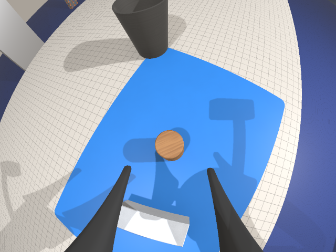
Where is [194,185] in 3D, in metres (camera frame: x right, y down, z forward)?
(0.035, 0.080, 0.201)

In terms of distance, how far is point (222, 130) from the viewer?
21.8cm

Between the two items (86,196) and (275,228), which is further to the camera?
(275,228)

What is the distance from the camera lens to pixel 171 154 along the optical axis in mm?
178

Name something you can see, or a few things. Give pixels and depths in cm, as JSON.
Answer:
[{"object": "cylinder", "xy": [169, 145], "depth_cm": 18.2}, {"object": "cup", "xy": [145, 25], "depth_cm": 18.6}, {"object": "block", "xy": [153, 223], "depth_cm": 15.9}]

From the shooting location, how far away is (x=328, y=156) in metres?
0.77

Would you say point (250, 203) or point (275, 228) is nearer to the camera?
point (250, 203)

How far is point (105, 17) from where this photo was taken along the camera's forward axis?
340 millimetres

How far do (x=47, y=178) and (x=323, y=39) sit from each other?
103.40 inches

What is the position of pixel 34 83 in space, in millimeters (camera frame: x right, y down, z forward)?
(-350, -112, 305)

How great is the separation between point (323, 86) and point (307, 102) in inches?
13.94

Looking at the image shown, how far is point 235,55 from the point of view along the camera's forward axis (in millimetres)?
255

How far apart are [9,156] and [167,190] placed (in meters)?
0.40

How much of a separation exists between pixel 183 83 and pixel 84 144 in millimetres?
190

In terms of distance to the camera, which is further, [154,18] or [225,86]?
[225,86]

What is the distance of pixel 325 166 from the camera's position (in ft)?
2.48

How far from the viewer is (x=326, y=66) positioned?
989mm

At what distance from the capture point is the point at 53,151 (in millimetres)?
240
